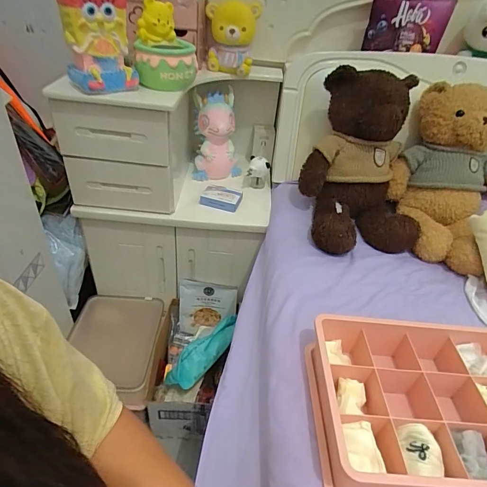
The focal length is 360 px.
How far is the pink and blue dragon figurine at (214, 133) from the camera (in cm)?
101.8
